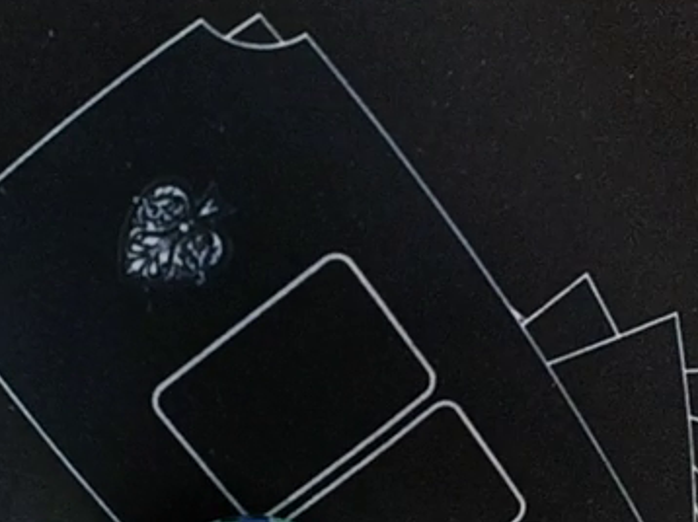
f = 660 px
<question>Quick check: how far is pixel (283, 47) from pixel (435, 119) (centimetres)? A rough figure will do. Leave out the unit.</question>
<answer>3</answer>
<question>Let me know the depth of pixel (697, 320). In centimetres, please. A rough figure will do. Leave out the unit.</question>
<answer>14</answer>
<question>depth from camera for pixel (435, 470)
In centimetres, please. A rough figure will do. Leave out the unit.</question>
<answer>13</answer>
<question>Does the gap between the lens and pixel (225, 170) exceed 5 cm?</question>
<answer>yes</answer>
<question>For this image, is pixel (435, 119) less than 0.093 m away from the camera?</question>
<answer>no</answer>
